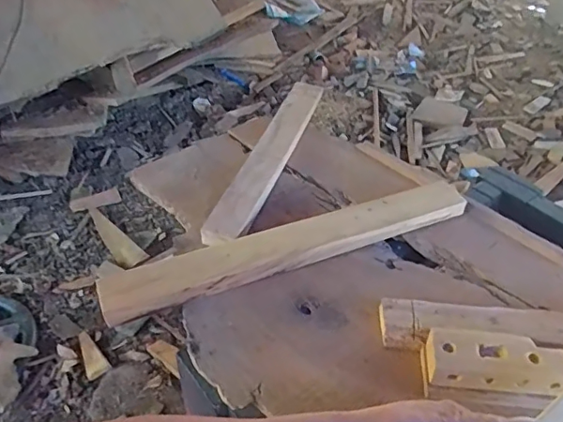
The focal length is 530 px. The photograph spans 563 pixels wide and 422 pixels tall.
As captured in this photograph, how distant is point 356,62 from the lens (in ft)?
8.882

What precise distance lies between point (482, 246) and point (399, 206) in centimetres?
11.2

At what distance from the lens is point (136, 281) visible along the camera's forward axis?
56.0cm

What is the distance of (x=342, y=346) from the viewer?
20.75 inches

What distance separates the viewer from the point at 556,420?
37.1cm

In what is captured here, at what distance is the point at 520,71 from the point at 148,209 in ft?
6.477

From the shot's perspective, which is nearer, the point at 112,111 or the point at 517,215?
the point at 517,215

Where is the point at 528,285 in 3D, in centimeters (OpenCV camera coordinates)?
(28.2, 8.5, 60.2)

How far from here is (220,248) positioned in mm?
597

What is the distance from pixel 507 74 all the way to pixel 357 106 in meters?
0.863

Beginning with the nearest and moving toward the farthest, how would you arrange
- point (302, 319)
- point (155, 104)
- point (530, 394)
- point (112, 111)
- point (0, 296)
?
point (530, 394) → point (302, 319) → point (0, 296) → point (112, 111) → point (155, 104)

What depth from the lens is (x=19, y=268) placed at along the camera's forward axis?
163.8 cm

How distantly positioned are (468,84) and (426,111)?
1.376 feet

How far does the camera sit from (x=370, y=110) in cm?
233.2

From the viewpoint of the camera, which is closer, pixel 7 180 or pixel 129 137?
pixel 7 180

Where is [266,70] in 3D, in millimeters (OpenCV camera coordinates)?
(-77, -693, 2612)

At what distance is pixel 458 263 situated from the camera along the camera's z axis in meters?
0.625

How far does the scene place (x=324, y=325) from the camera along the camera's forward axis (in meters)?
0.548

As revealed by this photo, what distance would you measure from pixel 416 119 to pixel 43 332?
163.7 cm

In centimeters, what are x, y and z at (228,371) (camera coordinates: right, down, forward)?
(-5.1, 15.6, 51.1)

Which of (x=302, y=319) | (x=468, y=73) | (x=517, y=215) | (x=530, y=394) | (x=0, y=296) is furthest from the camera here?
(x=468, y=73)

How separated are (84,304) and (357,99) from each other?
1.487m

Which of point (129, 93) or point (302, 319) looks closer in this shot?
point (302, 319)
